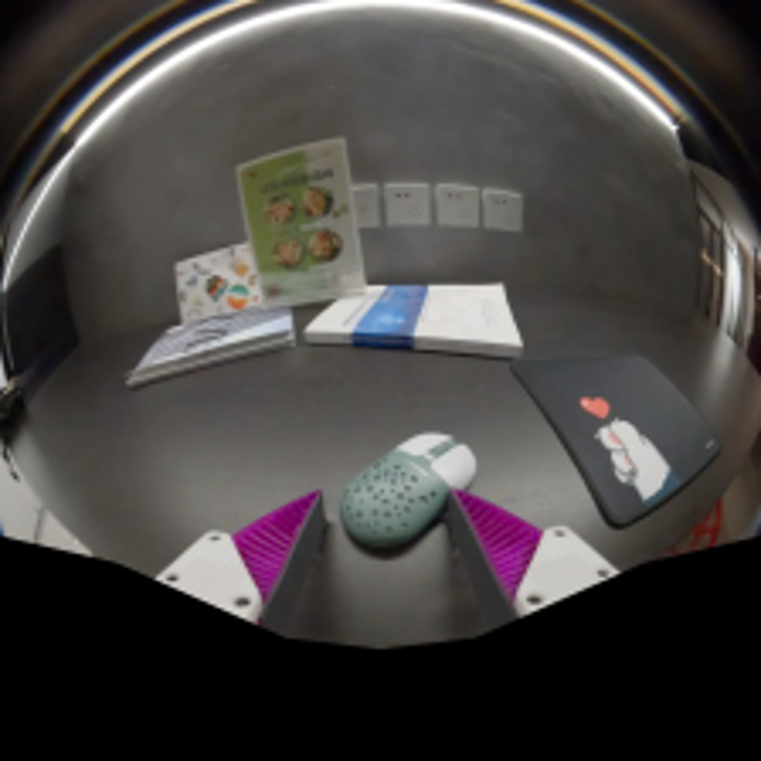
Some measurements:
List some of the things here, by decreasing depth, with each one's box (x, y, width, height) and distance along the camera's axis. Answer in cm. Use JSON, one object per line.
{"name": "stacked notebook", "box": [126, 245, 170, 142], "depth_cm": 55.3}
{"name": "white wall socket", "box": [384, 183, 47, 45], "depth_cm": 51.5}
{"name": "white wall socket", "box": [435, 183, 44, 45], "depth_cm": 51.2}
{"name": "white wall socket", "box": [482, 187, 41, 44], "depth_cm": 51.0}
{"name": "white wall socket", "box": [353, 183, 27, 45], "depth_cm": 50.8}
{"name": "white book", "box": [126, 309, 170, 78], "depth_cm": 45.5}
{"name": "white book", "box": [306, 282, 217, 75], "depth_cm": 42.4}
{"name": "green computer mouse", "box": [340, 435, 136, 112], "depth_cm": 15.9}

